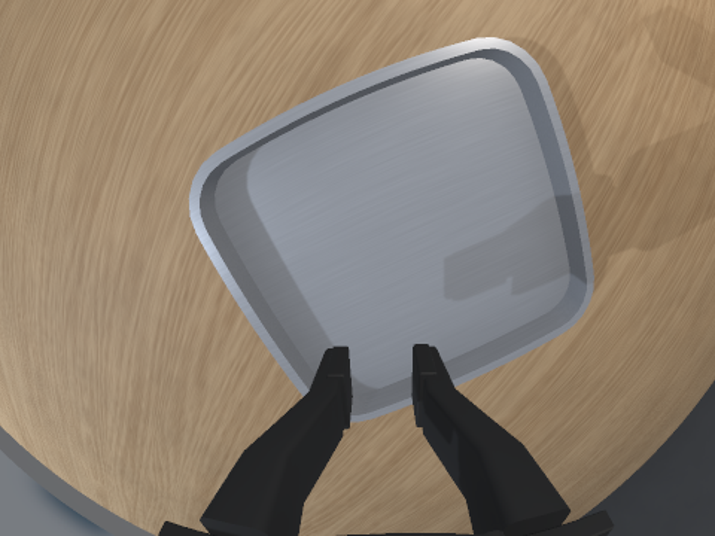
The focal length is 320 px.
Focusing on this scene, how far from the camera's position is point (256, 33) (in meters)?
0.12

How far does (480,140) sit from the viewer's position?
13.8 centimetres

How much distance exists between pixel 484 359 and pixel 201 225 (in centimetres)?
15.9

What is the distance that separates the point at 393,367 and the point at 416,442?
3.08 inches

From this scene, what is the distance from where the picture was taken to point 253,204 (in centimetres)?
14.8

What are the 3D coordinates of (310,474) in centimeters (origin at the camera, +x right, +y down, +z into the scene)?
(-1.4, 5.8, 7.9)

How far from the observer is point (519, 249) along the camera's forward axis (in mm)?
157

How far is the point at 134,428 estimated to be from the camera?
20.9 cm

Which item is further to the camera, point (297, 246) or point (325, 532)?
point (325, 532)

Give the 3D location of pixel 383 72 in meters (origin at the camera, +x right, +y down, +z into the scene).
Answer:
(0.009, -0.078, 0.113)

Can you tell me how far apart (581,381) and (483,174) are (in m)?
0.18

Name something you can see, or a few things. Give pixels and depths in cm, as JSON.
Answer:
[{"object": "tray", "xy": [404, 222], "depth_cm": 15.2}]

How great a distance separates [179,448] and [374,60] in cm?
30.4

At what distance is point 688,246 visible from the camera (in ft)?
0.52

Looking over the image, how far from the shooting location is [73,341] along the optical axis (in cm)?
18.0

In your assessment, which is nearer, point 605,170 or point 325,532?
point 605,170

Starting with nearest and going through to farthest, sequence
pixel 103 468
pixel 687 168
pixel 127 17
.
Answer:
1. pixel 127 17
2. pixel 687 168
3. pixel 103 468

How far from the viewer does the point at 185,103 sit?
5.20 inches
